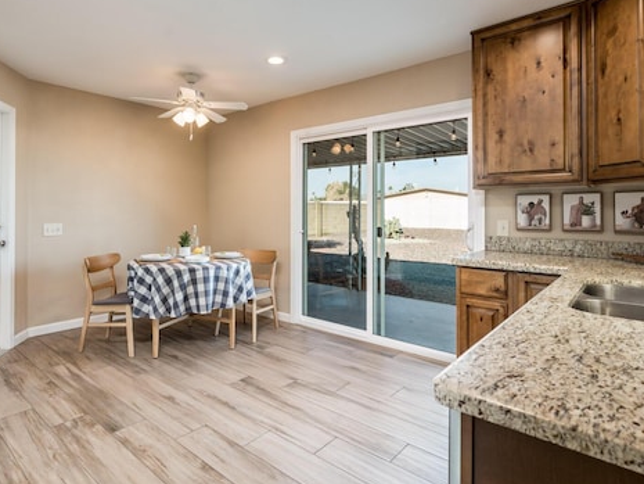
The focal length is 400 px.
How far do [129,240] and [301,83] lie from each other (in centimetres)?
255

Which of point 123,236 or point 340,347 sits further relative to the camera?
point 123,236

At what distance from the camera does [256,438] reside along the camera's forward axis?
211 centimetres

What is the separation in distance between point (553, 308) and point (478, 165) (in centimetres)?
185

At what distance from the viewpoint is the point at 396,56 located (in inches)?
131

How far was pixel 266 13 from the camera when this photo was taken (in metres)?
2.60

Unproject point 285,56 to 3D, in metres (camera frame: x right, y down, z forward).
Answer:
(-0.30, -1.50, 3.27)

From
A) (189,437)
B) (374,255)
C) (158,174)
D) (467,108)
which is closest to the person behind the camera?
(189,437)

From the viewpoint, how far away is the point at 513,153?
2724mm

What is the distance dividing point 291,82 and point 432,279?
2.29m

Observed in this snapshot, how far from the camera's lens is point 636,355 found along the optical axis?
81cm

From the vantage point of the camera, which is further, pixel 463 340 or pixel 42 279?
pixel 42 279

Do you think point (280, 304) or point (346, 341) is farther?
point (280, 304)

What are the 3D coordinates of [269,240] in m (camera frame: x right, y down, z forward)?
(-0.62, -0.01, 4.54)

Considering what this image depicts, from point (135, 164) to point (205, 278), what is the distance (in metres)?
2.01

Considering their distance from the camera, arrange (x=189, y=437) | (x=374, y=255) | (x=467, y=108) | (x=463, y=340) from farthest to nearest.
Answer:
(x=374, y=255) > (x=467, y=108) > (x=463, y=340) > (x=189, y=437)

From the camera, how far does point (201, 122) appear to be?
134 inches

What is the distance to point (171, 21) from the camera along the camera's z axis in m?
2.65

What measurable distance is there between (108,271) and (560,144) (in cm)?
415

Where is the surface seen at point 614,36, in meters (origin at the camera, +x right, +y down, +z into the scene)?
(1.57, -1.11, 2.33)

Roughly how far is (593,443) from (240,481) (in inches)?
65.7

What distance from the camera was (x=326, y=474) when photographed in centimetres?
184

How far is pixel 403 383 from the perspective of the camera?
2.89m
